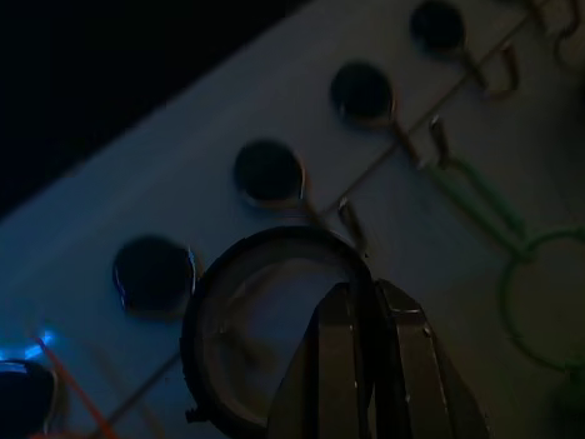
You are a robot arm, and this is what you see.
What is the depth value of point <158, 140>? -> 151 mm
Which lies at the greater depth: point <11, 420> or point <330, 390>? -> Point <11, 420>
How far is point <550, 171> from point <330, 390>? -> 134 mm
